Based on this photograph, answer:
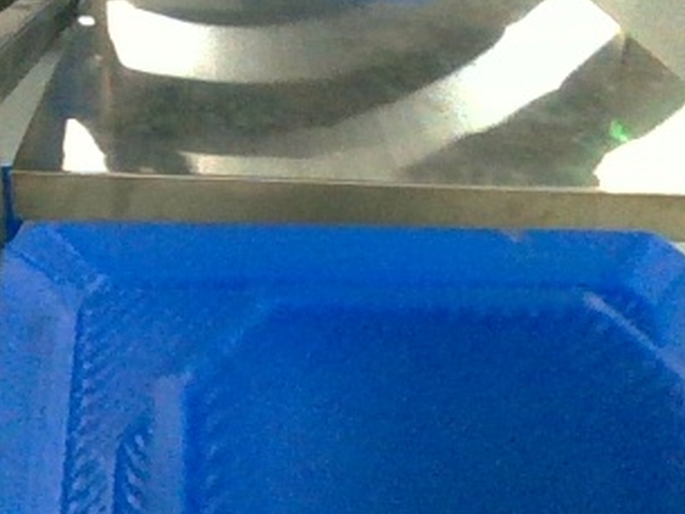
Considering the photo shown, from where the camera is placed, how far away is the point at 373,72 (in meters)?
0.80

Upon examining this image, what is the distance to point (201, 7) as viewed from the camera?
3.000 feet

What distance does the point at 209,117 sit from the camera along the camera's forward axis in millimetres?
685

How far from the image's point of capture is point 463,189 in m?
0.63

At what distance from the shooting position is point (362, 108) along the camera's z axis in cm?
72.6

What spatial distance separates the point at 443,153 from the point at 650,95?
9.46 inches

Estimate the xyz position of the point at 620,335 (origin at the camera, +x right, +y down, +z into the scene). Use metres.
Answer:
(0.023, 0.007, 0.080)

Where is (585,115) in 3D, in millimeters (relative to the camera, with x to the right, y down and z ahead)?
(191, -114, 757)

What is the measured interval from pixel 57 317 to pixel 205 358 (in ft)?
0.04

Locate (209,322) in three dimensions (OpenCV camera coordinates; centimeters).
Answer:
(-1.2, 0.6, 7.9)

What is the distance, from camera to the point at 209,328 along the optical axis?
78 millimetres

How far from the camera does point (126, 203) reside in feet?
1.94

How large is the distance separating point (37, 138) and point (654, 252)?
1.950ft

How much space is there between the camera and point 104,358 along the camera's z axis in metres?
0.07

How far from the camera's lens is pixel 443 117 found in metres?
0.73
